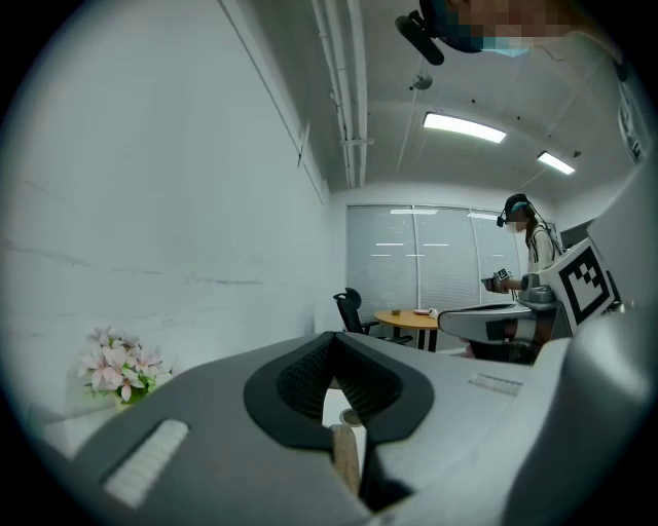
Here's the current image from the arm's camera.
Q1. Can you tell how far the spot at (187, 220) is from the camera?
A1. 348 mm

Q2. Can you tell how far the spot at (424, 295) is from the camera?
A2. 1956 mm

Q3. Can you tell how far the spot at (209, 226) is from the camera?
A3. 428 mm

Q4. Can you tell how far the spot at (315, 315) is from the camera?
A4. 1615 mm

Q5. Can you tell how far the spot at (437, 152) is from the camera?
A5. 2240 mm

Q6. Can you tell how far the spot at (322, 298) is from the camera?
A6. 1894 mm

